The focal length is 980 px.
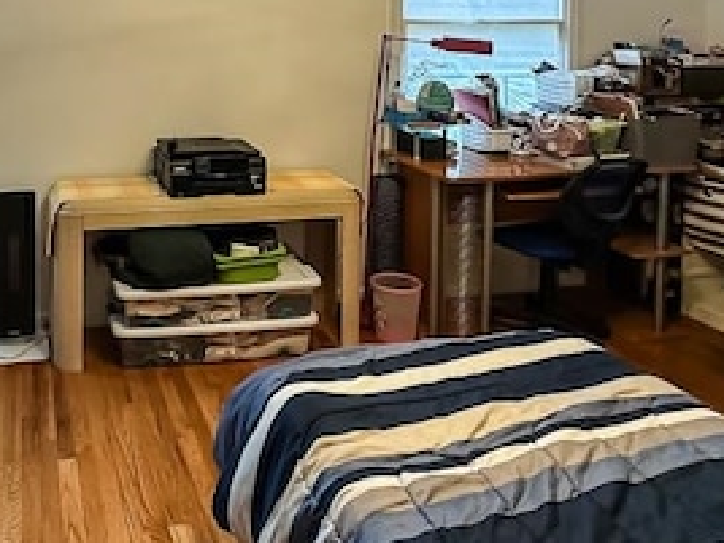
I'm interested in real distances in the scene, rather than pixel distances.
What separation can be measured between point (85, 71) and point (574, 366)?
8.79 feet

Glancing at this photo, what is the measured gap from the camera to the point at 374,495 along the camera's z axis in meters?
1.86

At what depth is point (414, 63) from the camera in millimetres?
4782

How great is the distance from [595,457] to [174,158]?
2.47m

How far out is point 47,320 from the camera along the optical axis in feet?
14.1

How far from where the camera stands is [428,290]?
176 inches

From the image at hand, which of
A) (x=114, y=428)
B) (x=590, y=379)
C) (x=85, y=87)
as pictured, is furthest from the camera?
(x=85, y=87)

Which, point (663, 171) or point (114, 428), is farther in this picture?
point (663, 171)

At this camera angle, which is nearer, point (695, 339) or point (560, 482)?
point (560, 482)

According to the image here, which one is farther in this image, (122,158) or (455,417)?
(122,158)

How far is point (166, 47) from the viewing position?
14.1 feet

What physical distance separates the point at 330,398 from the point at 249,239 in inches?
83.3

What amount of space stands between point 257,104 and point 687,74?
2.06 metres

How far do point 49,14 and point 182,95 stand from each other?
0.69 metres

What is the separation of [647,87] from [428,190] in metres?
1.26

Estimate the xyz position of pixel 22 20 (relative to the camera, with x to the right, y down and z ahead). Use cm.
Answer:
(-148, -109, 406)

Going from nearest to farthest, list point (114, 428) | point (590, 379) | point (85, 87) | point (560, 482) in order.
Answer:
point (560, 482), point (590, 379), point (114, 428), point (85, 87)

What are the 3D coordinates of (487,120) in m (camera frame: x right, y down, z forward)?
(0.58, -0.72, 4.63)

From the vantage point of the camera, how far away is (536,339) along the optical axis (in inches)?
105

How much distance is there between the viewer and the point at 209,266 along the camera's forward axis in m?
3.99

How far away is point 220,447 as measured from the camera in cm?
244

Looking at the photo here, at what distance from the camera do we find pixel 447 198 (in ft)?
14.2

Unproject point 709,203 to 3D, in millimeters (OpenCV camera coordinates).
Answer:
(1556, -323, 4635)
